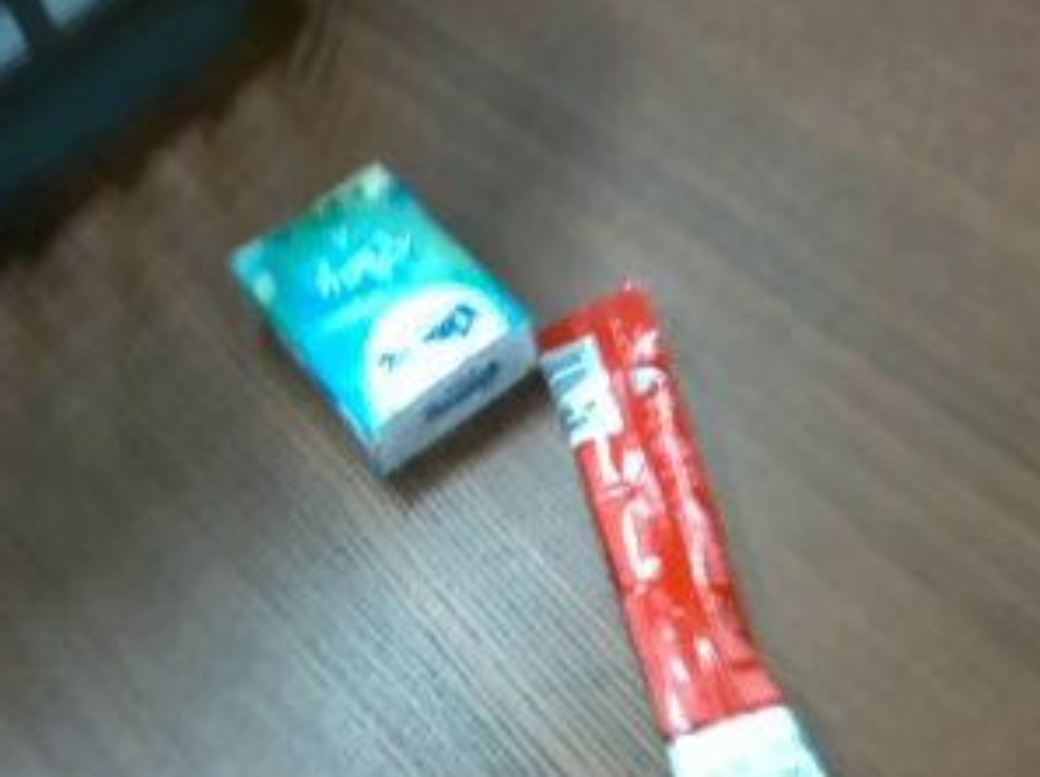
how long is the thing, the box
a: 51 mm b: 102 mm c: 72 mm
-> c
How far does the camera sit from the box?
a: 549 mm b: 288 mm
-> b
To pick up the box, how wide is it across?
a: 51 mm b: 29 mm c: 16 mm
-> a
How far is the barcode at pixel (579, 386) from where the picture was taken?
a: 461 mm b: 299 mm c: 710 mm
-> b
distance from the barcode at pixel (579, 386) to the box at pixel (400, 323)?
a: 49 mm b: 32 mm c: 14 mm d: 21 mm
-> a
